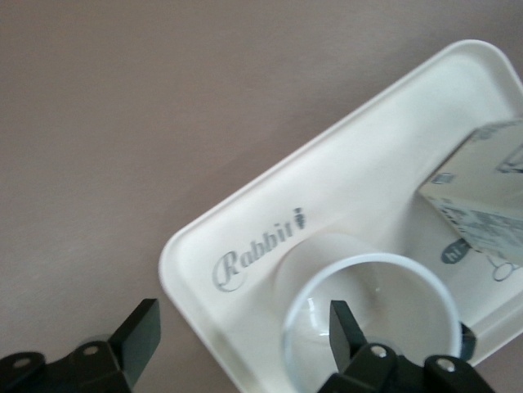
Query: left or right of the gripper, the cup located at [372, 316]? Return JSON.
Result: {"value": "right"}
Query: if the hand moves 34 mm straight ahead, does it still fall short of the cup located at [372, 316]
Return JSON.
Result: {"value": true}
